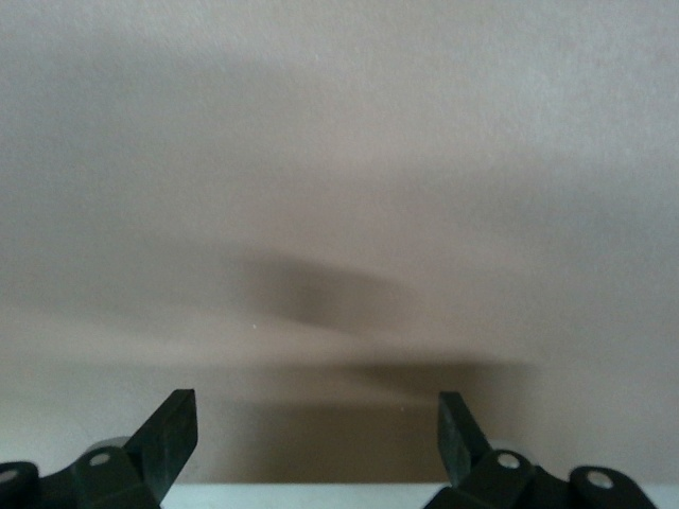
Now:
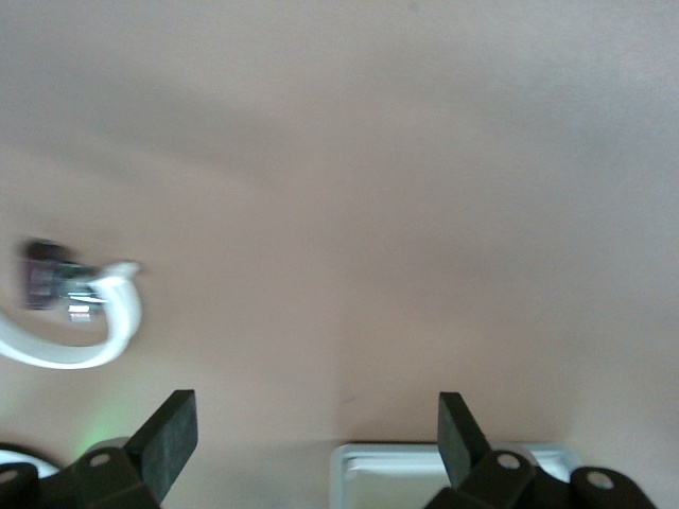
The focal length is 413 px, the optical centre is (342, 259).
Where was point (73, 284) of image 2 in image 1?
out of view
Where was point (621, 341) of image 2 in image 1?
[632, 318]
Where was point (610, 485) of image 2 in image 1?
on the gripper
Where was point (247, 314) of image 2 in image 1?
out of view
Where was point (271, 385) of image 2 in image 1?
[25, 430]
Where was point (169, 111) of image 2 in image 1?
out of view
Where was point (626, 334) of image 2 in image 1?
[639, 300]
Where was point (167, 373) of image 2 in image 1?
out of view
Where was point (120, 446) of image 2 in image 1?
on the gripper
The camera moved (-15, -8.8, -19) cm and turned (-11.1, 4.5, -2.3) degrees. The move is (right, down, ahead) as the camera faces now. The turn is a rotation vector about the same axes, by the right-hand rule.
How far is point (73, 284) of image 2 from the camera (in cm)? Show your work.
Match in image 1: out of view, so can't triangulate
Estimated depth ≈ 36.3 cm
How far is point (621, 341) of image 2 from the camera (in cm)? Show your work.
Match in image 1: (632, 318)
Lens distortion: small
With the camera's turn undone = (632, 318) rotated by (11.1, -4.5, 2.3) degrees = (582, 247)
Shift in y = 247 - 341 = -94 px
Pixels from centre = 247 - 259 = -12 px
Depth = (focal length × move down - pixels from centre × move ahead) / shift = (413 × (-8.8) - (-12) × (-19)) / (-94) = (-3634.4 - 228) / (-94) = -3862.4 / (-94) = 41.1 cm
